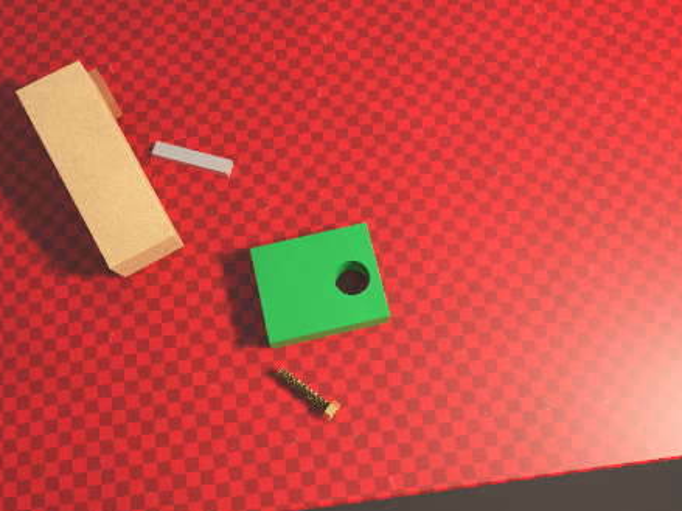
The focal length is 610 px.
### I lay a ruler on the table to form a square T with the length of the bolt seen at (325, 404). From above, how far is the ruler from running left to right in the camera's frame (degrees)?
52

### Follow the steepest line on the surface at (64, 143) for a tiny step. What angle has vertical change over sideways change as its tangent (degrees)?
9

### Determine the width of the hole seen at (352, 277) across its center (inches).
1

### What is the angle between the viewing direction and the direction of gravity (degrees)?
18

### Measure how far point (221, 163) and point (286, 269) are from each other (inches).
4

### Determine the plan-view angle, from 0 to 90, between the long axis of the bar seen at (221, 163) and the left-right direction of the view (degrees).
16

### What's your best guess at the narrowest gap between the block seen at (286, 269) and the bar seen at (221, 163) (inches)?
3

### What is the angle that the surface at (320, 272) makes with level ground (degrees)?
0

